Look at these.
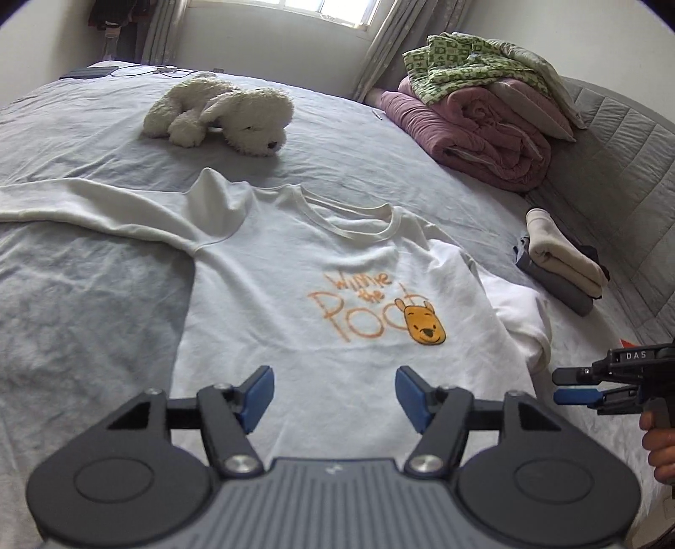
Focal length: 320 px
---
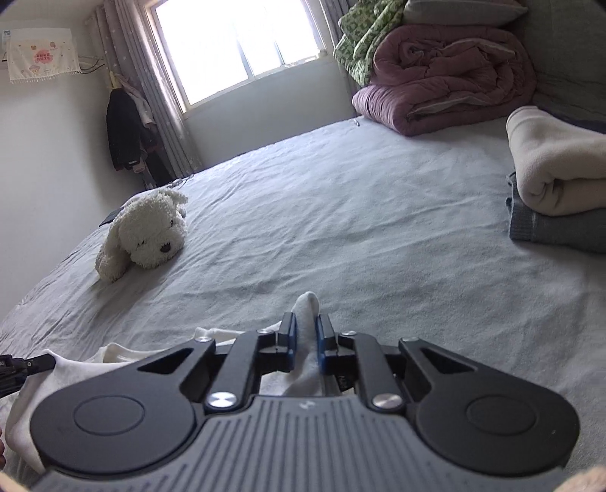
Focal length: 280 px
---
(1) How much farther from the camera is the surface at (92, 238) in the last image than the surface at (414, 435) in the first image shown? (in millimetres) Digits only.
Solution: 869
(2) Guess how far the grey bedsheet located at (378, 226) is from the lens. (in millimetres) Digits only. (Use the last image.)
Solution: 309
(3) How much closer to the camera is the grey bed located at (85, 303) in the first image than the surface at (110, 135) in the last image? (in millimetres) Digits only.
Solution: 1686
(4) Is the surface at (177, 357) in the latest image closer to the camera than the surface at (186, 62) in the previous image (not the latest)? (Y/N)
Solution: Y
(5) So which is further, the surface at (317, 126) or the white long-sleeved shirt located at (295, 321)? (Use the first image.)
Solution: surface at (317, 126)
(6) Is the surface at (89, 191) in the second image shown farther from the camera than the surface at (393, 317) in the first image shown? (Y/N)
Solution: Y
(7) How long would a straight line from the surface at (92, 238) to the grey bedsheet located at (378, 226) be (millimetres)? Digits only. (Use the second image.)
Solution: 1351
